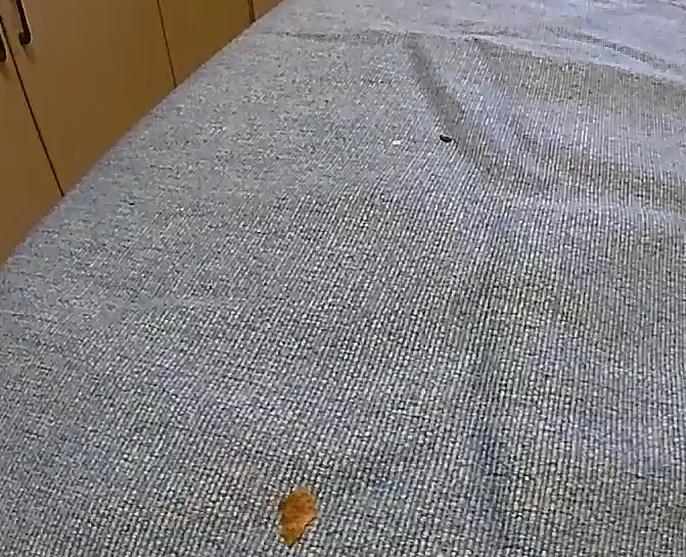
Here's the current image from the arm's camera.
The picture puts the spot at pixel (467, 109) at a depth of 8.7 in.
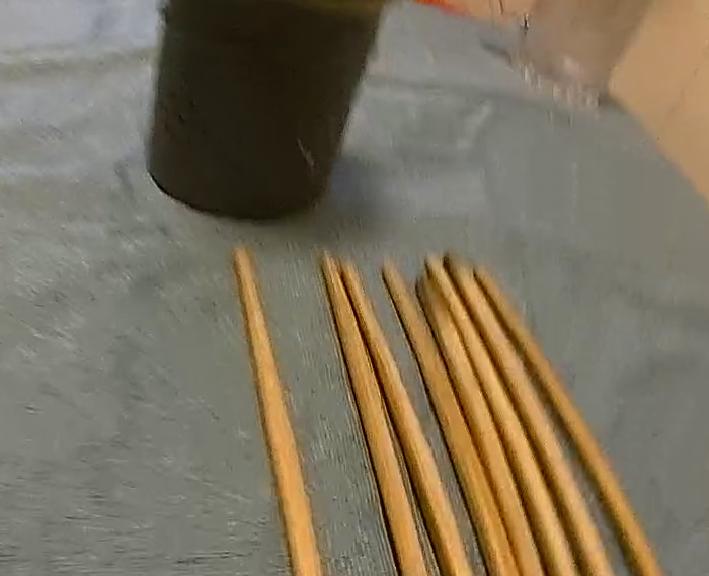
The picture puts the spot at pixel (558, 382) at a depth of 8.5 in.
